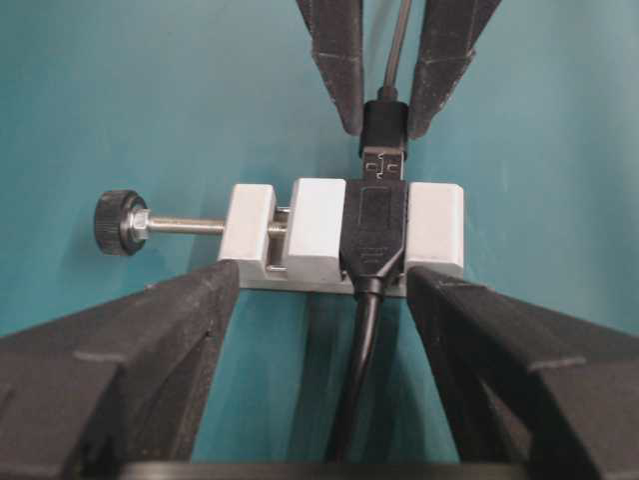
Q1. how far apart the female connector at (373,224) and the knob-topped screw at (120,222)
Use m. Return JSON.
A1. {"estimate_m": 0.069}

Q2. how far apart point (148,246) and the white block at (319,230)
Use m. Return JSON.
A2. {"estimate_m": 0.060}

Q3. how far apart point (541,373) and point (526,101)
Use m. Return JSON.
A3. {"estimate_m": 0.145}

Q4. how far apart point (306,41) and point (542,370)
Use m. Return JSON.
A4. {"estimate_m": 0.178}

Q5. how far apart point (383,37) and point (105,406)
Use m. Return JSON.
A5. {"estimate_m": 0.186}

